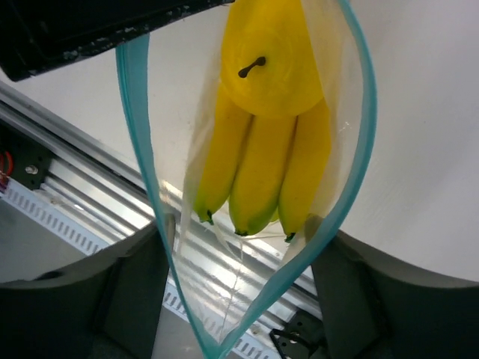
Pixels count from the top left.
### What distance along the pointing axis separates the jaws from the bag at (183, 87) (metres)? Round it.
The bag at (183, 87) is 0.24 metres ahead.

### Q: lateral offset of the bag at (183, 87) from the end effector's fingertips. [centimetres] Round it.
For the bag at (183, 87): 7 centimetres to the left.

